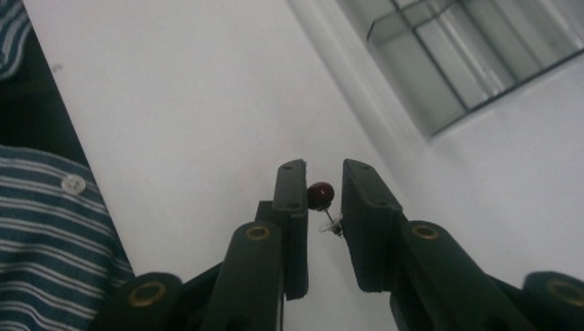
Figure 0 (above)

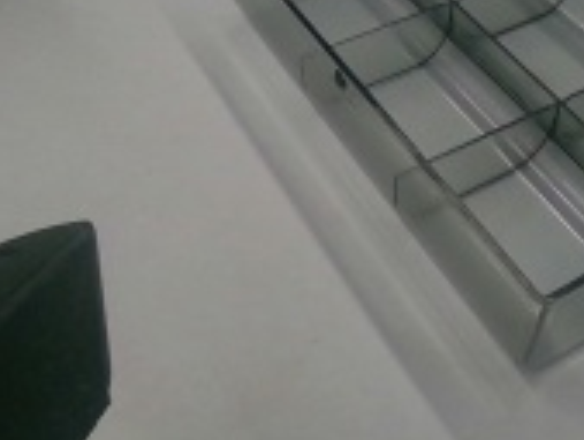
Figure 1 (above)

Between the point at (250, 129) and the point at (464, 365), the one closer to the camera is the point at (464, 365).
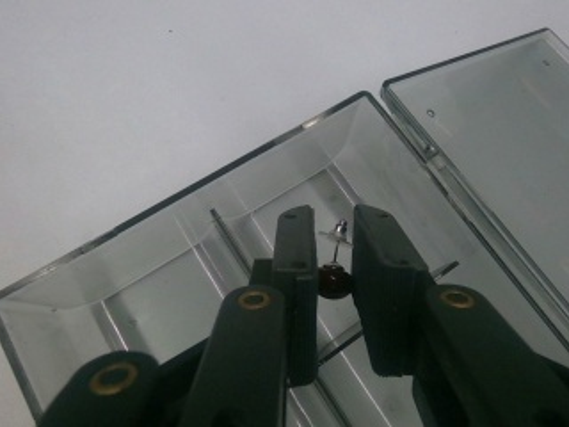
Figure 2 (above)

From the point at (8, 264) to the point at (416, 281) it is 5.9 inches.
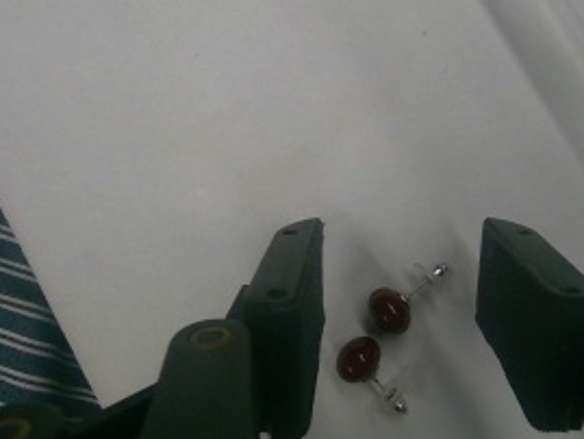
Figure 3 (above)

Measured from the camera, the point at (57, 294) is 5.0 inches away.
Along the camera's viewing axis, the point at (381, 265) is 4.5 inches out.
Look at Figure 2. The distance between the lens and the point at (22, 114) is 6.5 inches.
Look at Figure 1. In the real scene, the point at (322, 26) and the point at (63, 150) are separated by 4.3 inches, point to point.
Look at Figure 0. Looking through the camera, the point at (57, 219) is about 6.5 inches away.
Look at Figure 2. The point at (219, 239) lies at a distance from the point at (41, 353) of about 2.6 inches.
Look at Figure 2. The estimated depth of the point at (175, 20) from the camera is 7.3 inches.
